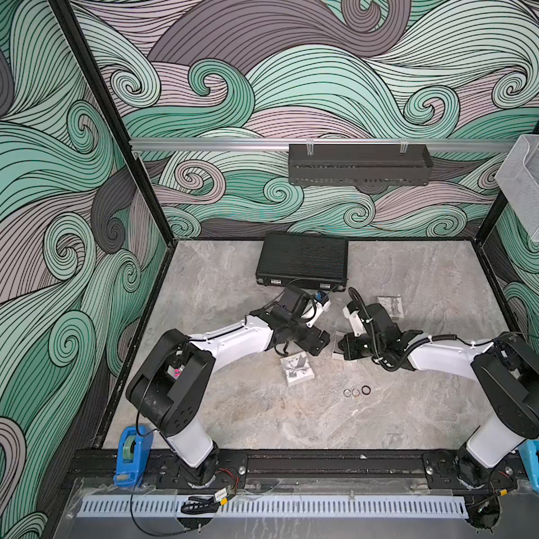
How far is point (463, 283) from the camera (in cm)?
110.9
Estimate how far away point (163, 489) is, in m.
0.733
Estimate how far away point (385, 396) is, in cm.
86.4
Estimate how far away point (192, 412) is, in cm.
48.3
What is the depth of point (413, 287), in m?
1.092
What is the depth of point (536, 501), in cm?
71.5
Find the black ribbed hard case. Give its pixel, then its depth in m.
(321, 253), 1.110 m
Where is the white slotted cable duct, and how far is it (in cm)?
(435, 505), 71.2 cm
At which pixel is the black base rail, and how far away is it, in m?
(441, 470), 0.741 m
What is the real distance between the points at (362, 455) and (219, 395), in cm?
38.9
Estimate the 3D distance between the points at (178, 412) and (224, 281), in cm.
68.9
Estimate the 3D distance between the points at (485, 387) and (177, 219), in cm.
111.0
